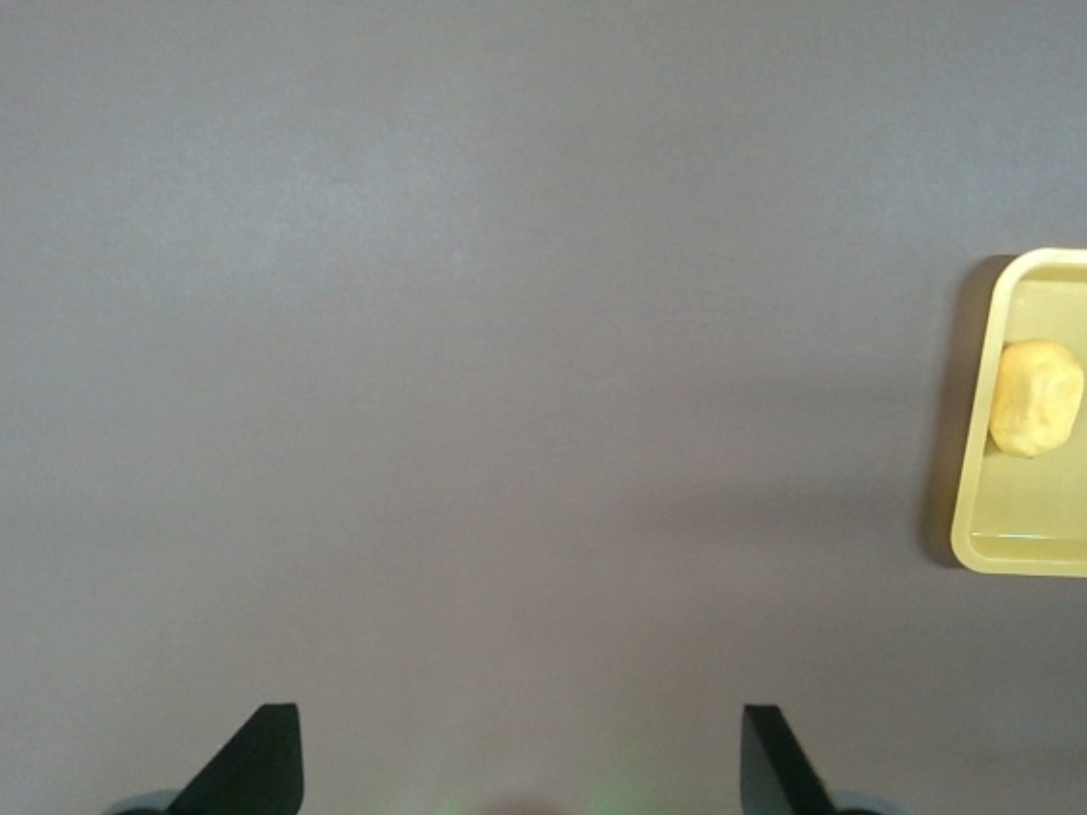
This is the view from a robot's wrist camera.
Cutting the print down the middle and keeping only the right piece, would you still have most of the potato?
Yes
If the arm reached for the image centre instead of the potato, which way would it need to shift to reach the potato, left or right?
Right
